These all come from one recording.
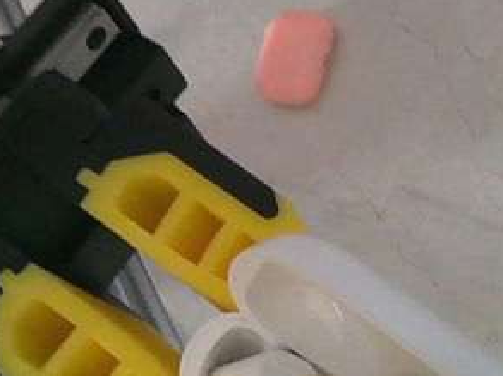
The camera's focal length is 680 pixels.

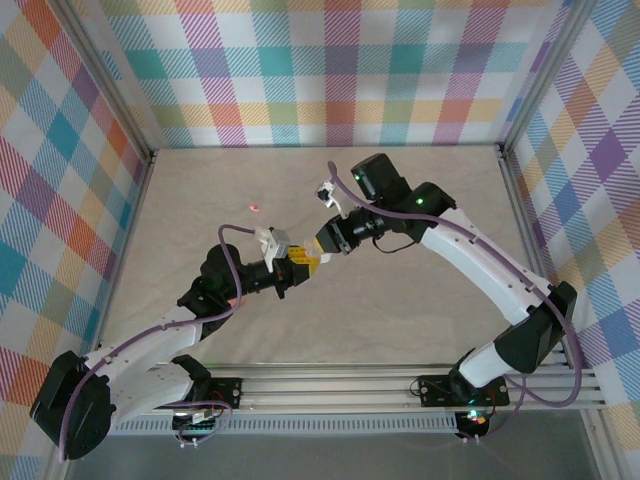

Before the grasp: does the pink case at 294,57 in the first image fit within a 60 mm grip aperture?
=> Yes.
